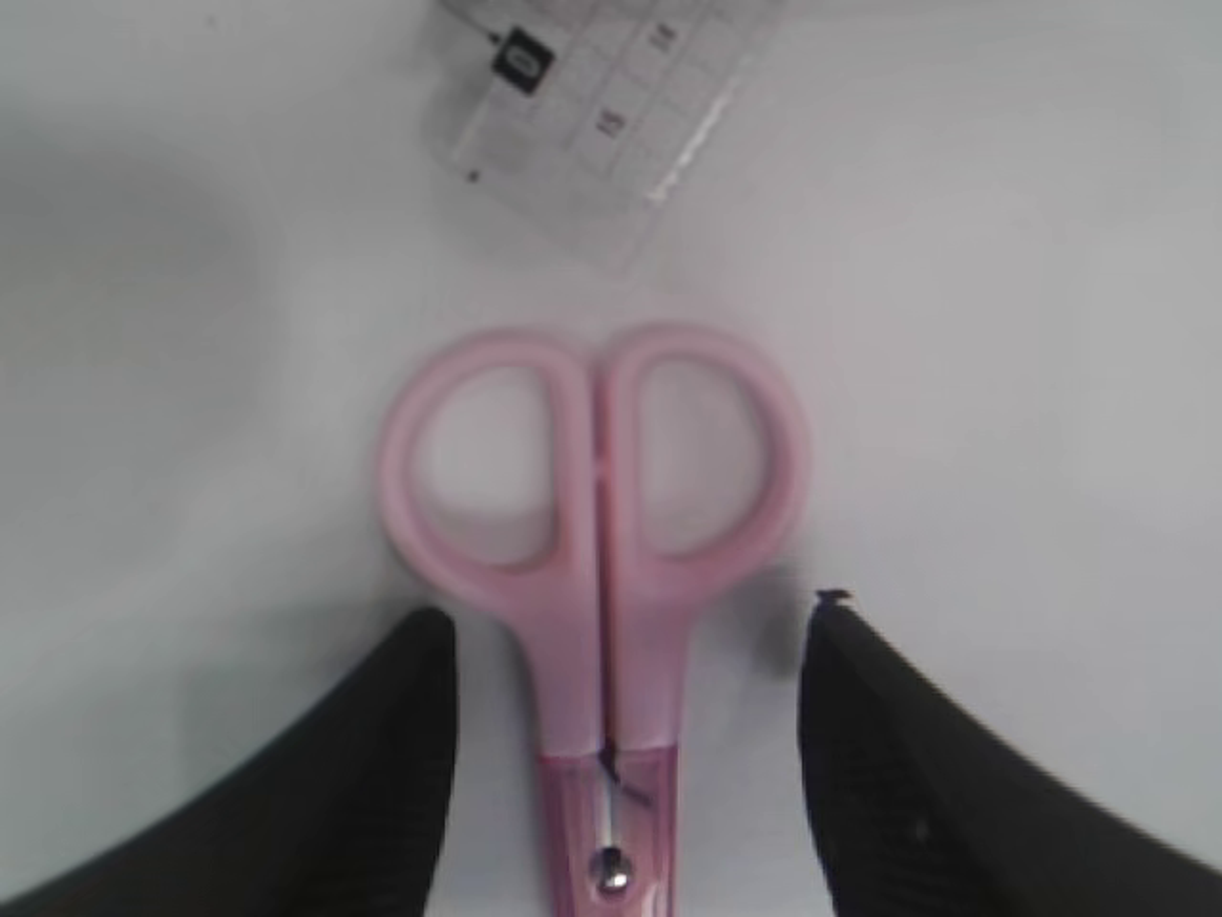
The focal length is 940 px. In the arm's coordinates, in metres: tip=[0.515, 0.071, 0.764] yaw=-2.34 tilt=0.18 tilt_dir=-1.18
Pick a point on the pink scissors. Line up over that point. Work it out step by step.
Pink scissors: pixel (600, 612)
Where the gripper would land: (628, 674)
Gap right in the picture: about -0.004 m
Gap up in the picture: about 0.009 m
Picture right, in the arm's axes = (cos(yaw), sin(yaw)) = (cos(-2.34), sin(-2.34)) = (-0.696, -0.718)
Picture up, in the arm's axes = (-sin(yaw), cos(yaw)) = (0.718, -0.696)
Move = gap right * picture right + gap up * picture up = -0.004 * (-0.696, -0.718) + 0.009 * (0.718, -0.696) = (0.009, -0.003) m
Target = tip + move = (0.515, 0.071) + (0.009, -0.003) = (0.524, 0.068) m
Distance to move = sqrt(0.009^2 + (-0.003)^2) = 0.009 m
Lined up before moving (within 0.02 m)? 0.009 < 0.02, so yes
